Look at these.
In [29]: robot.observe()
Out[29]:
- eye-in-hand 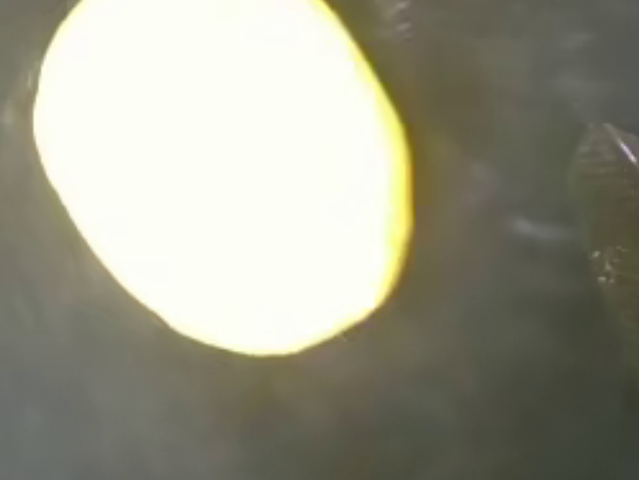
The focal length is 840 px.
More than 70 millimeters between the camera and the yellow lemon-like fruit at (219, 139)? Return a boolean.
true
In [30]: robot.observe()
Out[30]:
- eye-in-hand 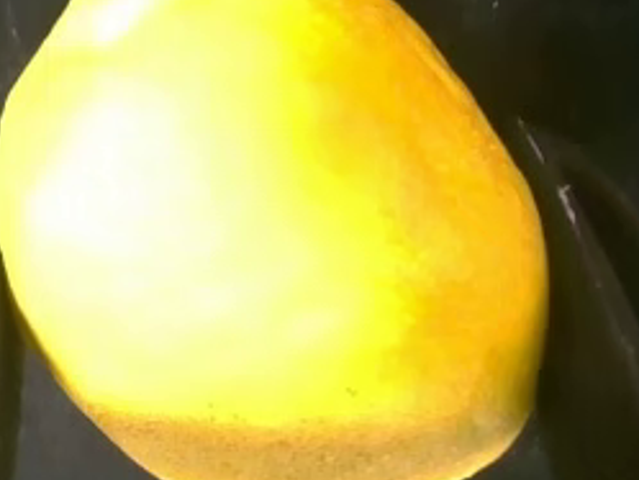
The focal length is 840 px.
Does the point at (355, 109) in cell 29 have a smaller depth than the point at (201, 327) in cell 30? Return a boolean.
false
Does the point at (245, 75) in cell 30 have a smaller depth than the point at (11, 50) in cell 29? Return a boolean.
true
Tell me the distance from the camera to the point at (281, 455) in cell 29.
roughly 222 millimeters
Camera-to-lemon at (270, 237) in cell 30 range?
roughly 80 millimeters
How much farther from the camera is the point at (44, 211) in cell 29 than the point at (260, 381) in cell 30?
107 millimeters
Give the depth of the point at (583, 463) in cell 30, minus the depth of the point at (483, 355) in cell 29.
-111 millimeters
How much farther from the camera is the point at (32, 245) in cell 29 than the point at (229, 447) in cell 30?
106 millimeters
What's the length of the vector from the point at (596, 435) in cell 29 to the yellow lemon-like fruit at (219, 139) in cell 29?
roughly 133 millimeters
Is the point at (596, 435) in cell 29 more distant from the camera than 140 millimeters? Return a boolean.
true
